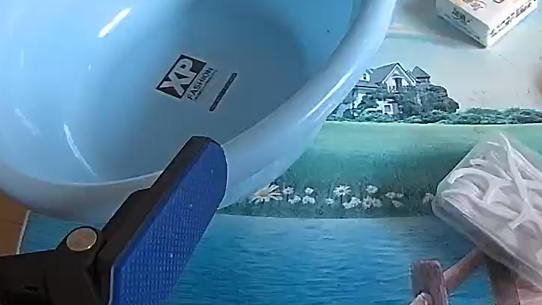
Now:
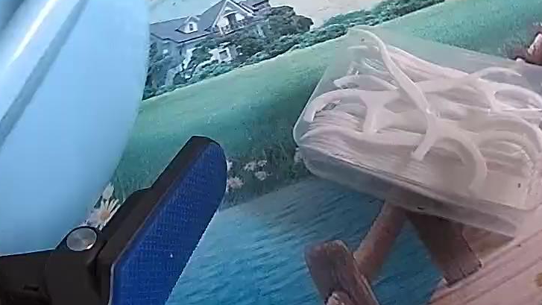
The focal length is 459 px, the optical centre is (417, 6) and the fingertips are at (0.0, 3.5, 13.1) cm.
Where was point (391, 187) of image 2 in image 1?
[485, 239]
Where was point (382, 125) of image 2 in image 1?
[494, 200]
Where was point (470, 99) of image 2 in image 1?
out of view
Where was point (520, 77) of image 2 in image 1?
out of view
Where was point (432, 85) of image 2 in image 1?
[533, 184]
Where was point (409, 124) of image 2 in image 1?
[511, 205]
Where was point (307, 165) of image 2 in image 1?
[433, 208]
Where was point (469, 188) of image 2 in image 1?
[535, 255]
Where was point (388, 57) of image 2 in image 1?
[511, 156]
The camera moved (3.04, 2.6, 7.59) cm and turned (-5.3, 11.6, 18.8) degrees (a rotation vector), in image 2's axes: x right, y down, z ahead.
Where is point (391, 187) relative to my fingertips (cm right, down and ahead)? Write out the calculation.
Same point in image 1: (485, 239)
Lens distortion: too large to triangulate
Depth by eye ≈ 12.9 cm
Right of the camera ≈ -0.8 cm
Down from the camera ≈ 5.4 cm
Offset = (right, down, depth) − fingertips = (-0.8, 5.4, 12.9) − (0.0, 3.5, 13.1) = (-0.8, 1.9, -0.2) cm
If I closed now, would that point be between the fingertips? no
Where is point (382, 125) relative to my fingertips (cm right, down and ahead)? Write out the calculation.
Same point in image 1: (494, 200)
Lens distortion: too large to triangulate
Depth by eye ≈ 13.6 cm
Right of the camera = (x − centre x) × depth / focal length = (382 − 417) × 13.6 / 459 = -1.0 cm
Down from the camera = (y − centre y) × depth / focal length = (125 − 6) × 13.6 / 459 = 3.5 cm
Offset = (right, down, depth) − fingertips = (-1.0, 3.5, 13.6) − (0.0, 3.5, 13.1) = (-1.0, 0.0, 0.5) cm
If I closed now, would that point be between the fingertips? yes
